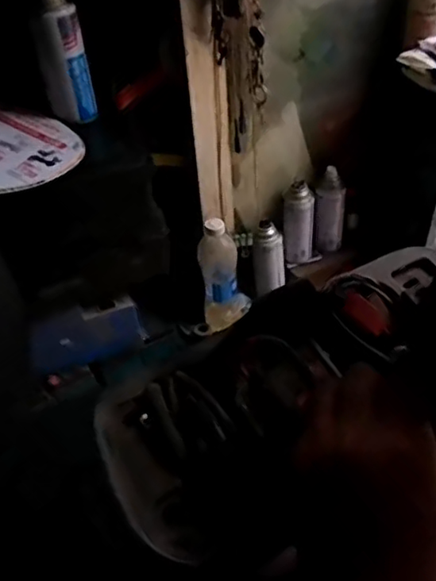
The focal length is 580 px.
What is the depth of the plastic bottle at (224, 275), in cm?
102.4
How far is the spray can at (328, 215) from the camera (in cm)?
114.3
